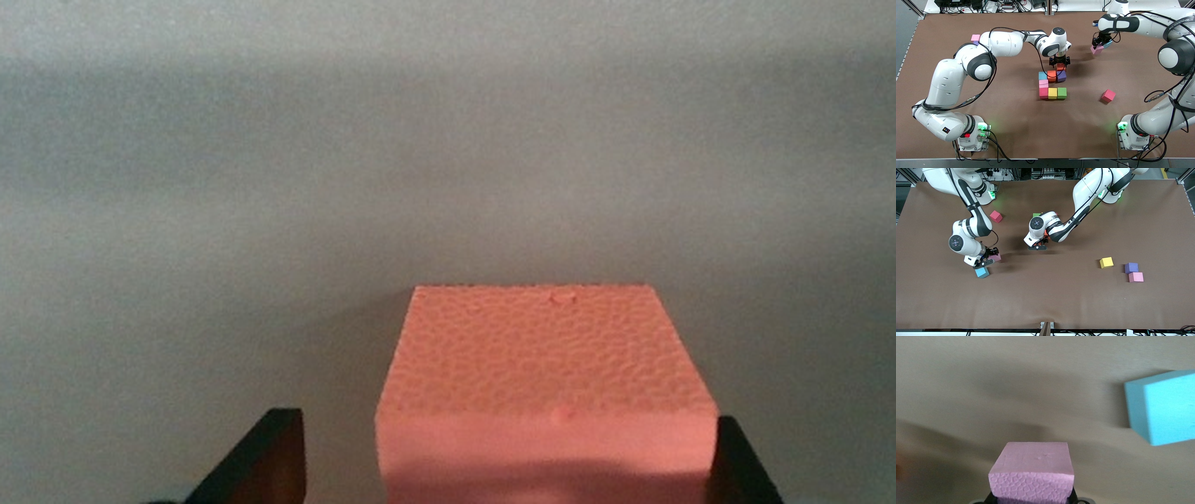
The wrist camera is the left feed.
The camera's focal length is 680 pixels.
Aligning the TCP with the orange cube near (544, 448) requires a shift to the right.
